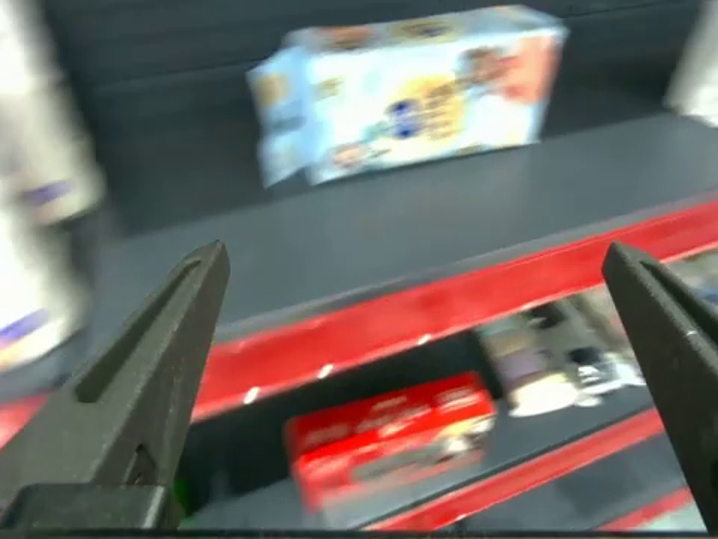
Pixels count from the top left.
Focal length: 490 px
the surface at (385, 54) range from camera: 14.2 in
the surface at (672, 493) distance to camera: 38.8 in
depth reading for the surface at (581, 481): 39.9 in
